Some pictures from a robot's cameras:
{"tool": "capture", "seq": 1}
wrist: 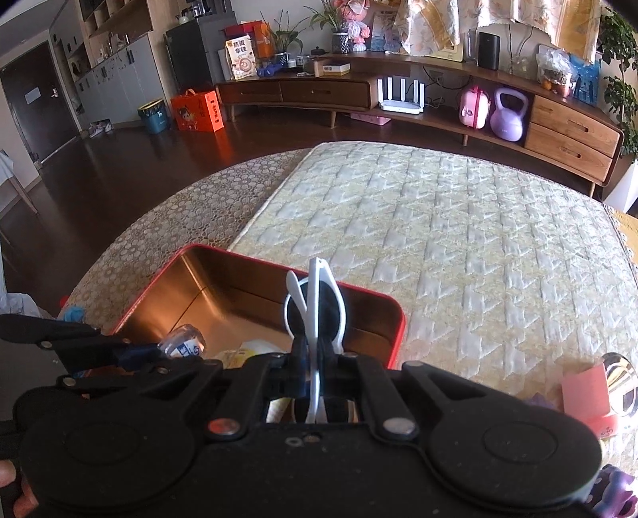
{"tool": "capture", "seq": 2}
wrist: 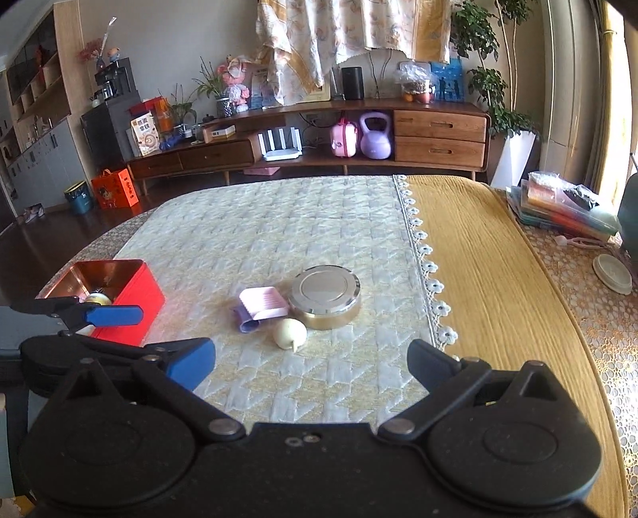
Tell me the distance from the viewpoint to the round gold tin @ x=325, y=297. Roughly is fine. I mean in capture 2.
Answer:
29 cm
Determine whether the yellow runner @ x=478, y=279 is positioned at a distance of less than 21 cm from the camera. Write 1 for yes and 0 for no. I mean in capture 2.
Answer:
0
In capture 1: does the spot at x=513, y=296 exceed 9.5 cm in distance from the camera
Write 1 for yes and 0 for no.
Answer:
1
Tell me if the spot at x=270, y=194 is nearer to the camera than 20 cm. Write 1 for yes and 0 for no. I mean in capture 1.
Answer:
0
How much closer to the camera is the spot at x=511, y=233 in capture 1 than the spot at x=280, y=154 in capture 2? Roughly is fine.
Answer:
146 cm
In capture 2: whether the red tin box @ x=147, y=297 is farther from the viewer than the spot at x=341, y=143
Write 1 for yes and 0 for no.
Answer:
0
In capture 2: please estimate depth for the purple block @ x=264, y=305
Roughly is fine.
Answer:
31 cm
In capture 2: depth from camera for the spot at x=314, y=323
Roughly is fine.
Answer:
29 cm
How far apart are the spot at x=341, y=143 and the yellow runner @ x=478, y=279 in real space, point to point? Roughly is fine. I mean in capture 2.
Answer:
141 cm
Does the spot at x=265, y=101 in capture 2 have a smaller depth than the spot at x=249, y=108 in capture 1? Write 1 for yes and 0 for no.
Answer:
1
